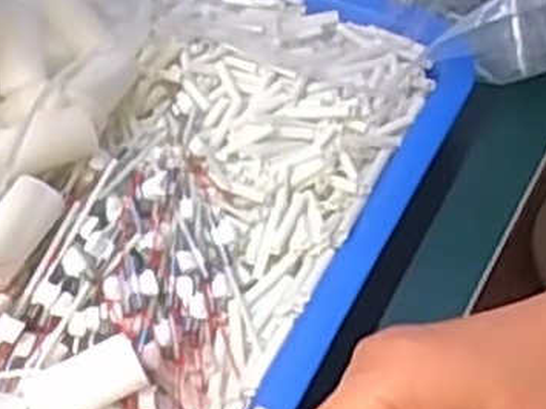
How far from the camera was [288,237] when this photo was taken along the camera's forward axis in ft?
1.348

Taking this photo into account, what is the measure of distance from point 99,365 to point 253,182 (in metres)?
0.110

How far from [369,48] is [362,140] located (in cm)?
6.4

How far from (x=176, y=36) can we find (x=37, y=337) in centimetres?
16.1

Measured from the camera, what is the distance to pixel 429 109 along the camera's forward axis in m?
0.448

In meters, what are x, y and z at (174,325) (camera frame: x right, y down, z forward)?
(-0.037, 0.045, 0.375)

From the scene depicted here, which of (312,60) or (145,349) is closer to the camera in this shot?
(145,349)

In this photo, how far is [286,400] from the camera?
13.92 inches

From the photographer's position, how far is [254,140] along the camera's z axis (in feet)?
1.430

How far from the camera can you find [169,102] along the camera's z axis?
0.447m

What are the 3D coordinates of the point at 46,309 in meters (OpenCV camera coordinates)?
(-0.084, 0.039, 0.374)

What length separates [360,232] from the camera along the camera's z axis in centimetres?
40.7

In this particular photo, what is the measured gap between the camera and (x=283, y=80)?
0.453 metres

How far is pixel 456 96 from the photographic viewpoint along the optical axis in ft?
1.494

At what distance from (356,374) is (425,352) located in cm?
2.0

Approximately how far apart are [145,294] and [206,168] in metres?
0.071

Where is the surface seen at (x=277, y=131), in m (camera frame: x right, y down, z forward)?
(0.002, -0.032, 0.438)

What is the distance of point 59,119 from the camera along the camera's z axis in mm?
399

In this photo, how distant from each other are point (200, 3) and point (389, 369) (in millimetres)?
263
